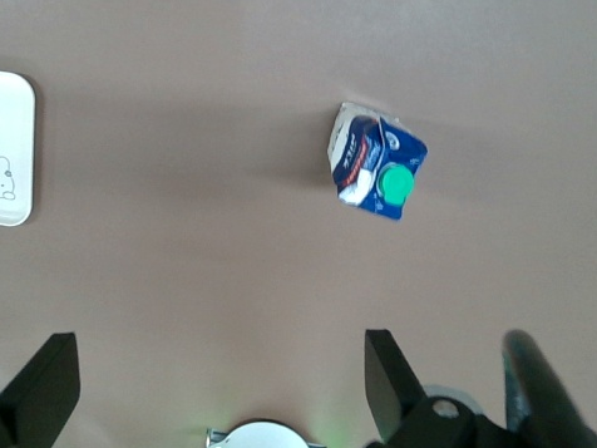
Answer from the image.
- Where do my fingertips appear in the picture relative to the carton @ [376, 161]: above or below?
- below
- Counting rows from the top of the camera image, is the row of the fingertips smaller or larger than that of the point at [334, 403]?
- smaller
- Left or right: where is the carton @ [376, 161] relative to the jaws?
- right
